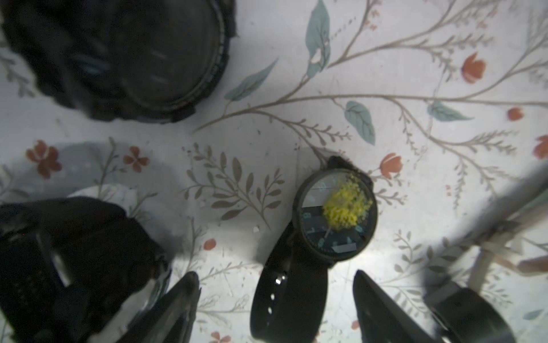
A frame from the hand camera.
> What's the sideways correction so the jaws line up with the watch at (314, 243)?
1.9 centimetres to the right
